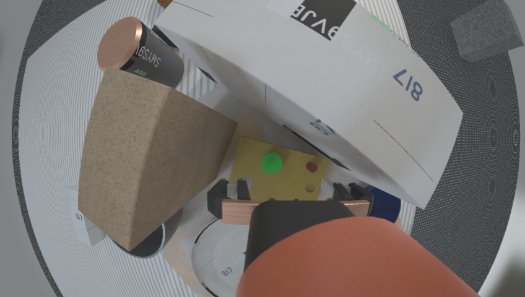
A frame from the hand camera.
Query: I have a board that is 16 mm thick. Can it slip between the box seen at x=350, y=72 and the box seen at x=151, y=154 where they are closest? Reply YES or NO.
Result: YES
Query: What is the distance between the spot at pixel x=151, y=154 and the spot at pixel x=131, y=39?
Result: 146 mm
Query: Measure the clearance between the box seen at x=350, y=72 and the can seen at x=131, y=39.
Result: 42 mm
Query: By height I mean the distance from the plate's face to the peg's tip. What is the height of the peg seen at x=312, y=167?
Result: 11 mm
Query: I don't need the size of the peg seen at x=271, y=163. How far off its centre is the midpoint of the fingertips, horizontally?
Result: 20 mm
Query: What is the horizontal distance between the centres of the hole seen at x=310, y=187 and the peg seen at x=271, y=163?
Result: 54 mm
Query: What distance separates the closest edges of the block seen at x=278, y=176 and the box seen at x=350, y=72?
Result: 4 mm
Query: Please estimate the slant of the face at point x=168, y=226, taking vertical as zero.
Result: 1°
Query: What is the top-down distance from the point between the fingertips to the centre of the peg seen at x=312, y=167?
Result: 32 mm
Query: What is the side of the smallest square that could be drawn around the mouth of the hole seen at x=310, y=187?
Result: 11 mm
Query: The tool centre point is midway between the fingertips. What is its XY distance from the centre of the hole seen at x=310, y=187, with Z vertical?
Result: 35 mm
